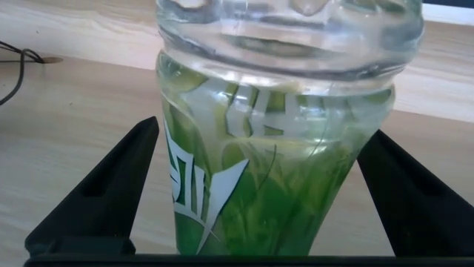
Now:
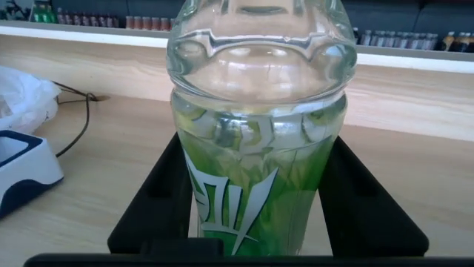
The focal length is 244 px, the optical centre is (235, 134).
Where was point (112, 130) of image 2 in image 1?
[57, 100]
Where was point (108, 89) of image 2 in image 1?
[59, 49]
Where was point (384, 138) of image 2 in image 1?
[405, 121]
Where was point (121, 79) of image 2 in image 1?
[77, 37]
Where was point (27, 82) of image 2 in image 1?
out of view
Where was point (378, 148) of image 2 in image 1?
[401, 133]
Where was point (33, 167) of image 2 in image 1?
out of view
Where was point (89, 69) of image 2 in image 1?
[34, 21]
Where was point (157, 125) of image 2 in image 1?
[121, 96]
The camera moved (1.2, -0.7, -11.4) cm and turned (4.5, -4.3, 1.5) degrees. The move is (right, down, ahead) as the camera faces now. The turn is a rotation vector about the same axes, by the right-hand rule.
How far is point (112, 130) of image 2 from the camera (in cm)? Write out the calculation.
Same point in image 1: (57, 100)
Lens distortion: small
Without the rotation = (57, 100) rotated by (-4.5, 4.3, -1.5) degrees = (84, 125)
Parallax in x = 84 - 112 = -28 px
Pixels from centre = 84 - 235 = -151 px
Depth = (focal length · move right - pixels from centre · move ahead) / parallax = (244 · 1.2 - (-151) · (-11.4)) / (-28) = (292.8 - 1721.4) / (-28) = -1428.6 / (-28) = 51.0 cm
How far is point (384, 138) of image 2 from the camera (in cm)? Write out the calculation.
Same point in image 1: (405, 121)
Lens distortion: small
Without the rotation = (405, 121) rotated by (-4.5, 4.3, -1.5) degrees = (433, 135)
Parallax in x = 433 - 384 = 49 px
Pixels from centre = 433 - 235 = 198 px
Depth = (focal length · move right - pixels from centre · move ahead) / parallax = (244 · 1.2 - 198 · (-11.4)) / 49 = (292.8 - (-2257.2)) / 49 = 2550 / 49 = 52.0 cm
